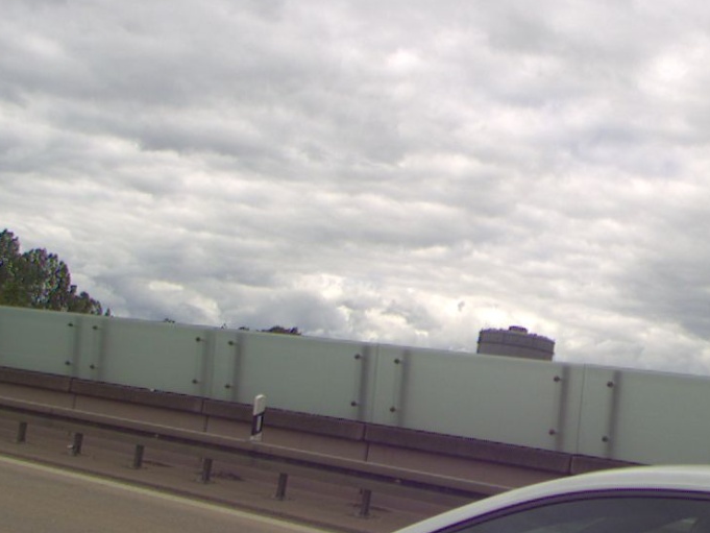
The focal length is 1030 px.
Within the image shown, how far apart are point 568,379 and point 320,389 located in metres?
3.78

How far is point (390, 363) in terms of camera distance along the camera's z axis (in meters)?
13.2

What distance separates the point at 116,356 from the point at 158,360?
3.35 feet

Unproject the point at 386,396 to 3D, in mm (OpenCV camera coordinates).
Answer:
(426, 1654, 13331)

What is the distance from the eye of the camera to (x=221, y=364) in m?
15.3

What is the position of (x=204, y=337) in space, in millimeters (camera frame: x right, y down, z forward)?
(-2147, 1068, 15574)

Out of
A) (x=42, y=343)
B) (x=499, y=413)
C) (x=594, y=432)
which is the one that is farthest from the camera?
(x=42, y=343)

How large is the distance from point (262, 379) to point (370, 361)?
1.92 metres

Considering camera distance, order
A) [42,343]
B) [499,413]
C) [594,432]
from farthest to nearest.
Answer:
[42,343], [499,413], [594,432]

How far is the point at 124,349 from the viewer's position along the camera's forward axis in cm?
1657

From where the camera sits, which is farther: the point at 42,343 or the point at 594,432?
the point at 42,343

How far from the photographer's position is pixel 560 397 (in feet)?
38.2

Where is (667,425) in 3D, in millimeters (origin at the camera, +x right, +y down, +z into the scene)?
(3429, 1665, 10829)

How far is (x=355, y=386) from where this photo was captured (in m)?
13.7

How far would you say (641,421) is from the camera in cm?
1102

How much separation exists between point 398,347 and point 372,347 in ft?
1.30

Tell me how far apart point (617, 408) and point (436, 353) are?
101 inches

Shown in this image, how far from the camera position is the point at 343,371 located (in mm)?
13842

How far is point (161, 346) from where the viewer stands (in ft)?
52.6

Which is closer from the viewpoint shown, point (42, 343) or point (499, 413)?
point (499, 413)

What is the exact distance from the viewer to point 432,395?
12791 mm

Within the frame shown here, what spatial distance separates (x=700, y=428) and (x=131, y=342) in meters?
9.19
